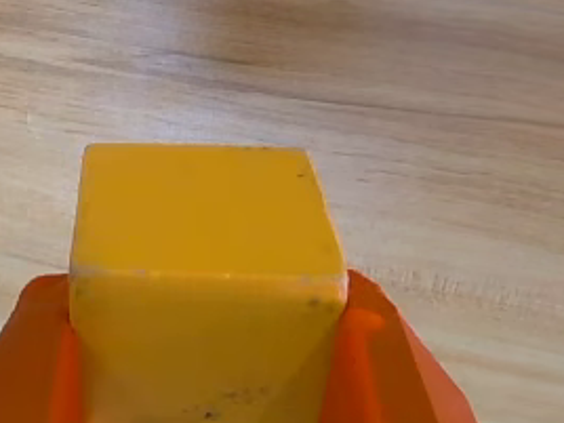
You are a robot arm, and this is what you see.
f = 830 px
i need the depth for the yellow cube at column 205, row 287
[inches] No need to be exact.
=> 5 in
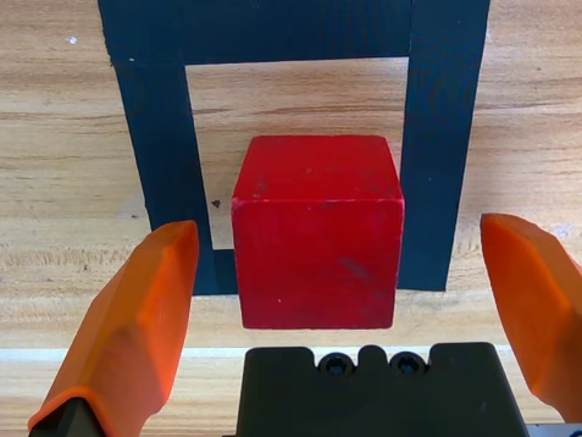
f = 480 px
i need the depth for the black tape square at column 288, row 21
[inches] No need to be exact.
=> 5 in
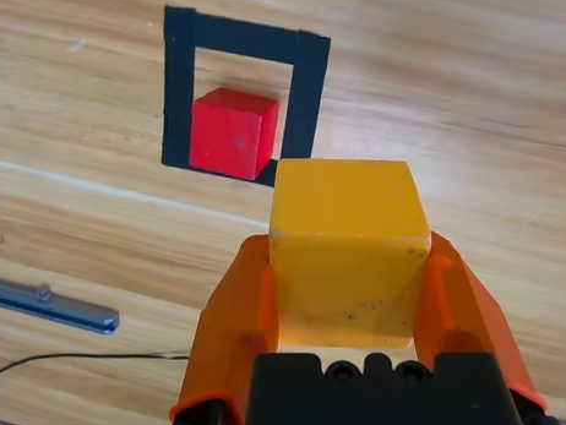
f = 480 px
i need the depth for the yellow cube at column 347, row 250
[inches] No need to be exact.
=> 5 in
